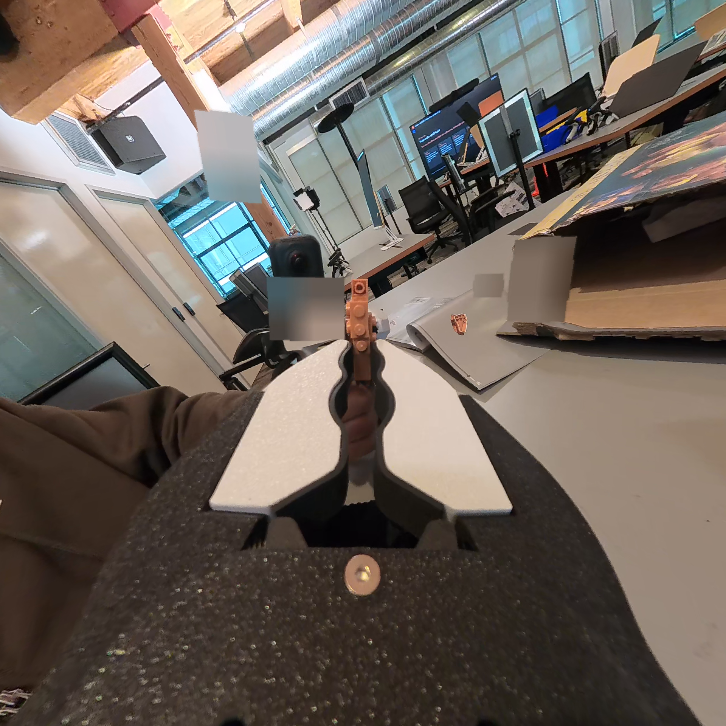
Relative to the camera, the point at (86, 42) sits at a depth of 220.2 centimetres.
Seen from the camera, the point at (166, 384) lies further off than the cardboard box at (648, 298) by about 229.6 centimetres.
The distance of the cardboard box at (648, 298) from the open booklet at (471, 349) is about 15.0 centimetres.
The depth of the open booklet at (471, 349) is 32.0 centimetres.
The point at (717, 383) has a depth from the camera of 18.1 centimetres.
